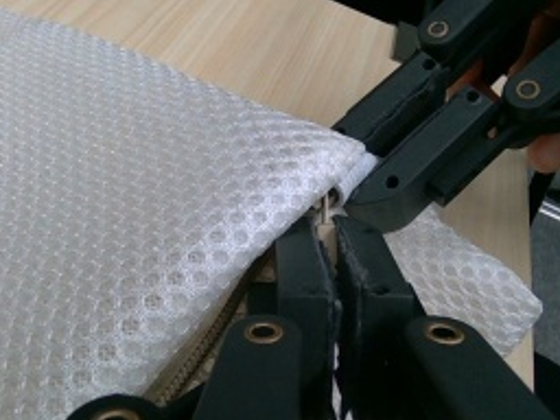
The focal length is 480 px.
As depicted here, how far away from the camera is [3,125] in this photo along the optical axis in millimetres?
148

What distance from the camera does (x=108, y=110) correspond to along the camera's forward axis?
14.1 cm

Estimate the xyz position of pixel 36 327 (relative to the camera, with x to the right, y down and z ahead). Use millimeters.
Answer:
(-58, 28, 111)

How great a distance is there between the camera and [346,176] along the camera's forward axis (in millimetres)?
110

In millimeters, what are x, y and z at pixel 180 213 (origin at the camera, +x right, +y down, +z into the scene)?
(-24, 1, 114)

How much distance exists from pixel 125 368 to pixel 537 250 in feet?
4.079

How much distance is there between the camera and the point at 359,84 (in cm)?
27.6

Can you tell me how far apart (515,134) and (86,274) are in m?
0.109

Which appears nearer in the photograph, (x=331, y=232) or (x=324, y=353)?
(x=324, y=353)

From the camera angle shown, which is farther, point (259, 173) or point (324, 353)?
point (259, 173)

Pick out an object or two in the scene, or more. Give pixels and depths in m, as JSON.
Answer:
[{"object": "table", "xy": [180, 9], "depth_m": 0.276}]

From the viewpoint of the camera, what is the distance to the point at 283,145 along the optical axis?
0.113m

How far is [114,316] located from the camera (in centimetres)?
10.5

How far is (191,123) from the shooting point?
12.8 centimetres

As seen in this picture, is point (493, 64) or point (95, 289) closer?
point (95, 289)

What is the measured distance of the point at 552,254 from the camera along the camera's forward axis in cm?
115.0

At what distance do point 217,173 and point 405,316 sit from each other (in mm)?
60

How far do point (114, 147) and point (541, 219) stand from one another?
4.258 feet
